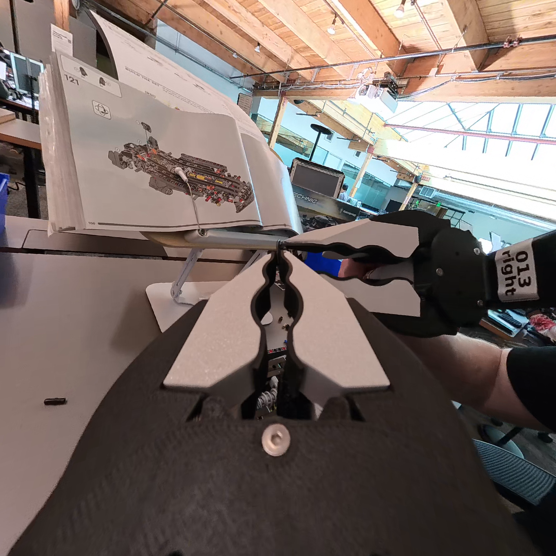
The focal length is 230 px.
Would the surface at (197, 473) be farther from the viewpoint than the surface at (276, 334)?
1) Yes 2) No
2
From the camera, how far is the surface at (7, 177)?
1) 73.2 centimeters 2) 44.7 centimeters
2
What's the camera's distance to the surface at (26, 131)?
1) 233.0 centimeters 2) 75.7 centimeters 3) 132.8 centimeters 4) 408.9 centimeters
3
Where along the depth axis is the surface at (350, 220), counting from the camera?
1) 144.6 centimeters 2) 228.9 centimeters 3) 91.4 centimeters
3
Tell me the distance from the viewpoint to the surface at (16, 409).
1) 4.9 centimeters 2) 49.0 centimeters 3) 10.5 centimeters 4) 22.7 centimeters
4
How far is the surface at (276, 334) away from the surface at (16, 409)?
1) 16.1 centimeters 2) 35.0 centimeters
2
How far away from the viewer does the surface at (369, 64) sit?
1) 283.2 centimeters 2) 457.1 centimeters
2
